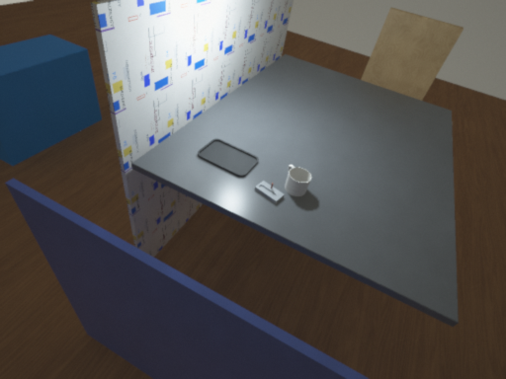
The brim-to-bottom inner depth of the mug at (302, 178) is 7 centimeters.
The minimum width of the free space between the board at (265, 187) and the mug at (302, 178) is 3 centimeters.
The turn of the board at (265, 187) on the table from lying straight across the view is 40°.
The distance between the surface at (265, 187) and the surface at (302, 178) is 15 centimeters.
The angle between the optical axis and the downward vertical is 47°.
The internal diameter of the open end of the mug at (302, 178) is 8 centimeters.
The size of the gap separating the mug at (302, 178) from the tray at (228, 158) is 12 centimeters.
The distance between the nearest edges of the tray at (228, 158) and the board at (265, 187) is 7 centimeters.
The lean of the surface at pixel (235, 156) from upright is 89°.
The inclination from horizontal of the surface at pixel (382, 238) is 0°.
